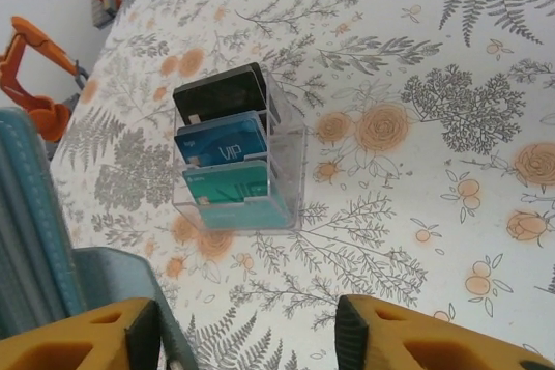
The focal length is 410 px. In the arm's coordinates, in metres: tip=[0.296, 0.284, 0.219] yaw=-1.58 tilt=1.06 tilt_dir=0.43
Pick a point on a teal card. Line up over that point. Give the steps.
Teal card: pixel (232, 185)
Going straight down, the gripper lands at: (455, 345)
Gap right in the picture ≈ -0.134 m
Gap up in the picture ≈ 0.124 m
Picture right, in the arm's axes = (cos(yaw), sin(yaw)) = (cos(-1.58), sin(-1.58)) = (-0.009, -1.000)
Picture up, in the arm's axes = (-sin(yaw), cos(yaw)) = (1.000, -0.009)
Move = gap right · picture right + gap up · picture up = -0.134 · (-0.009, -1.000) + 0.124 · (1.000, -0.009) = (0.125, 0.133) m
New position = tip + move = (0.296, 0.284) + (0.125, 0.133) = (0.421, 0.417) m
Length of the move = √(0.125² + 0.133²) = 0.183 m
Lined up to begin with (within 0.02 m)? 0.183 ≥ 0.02, so no
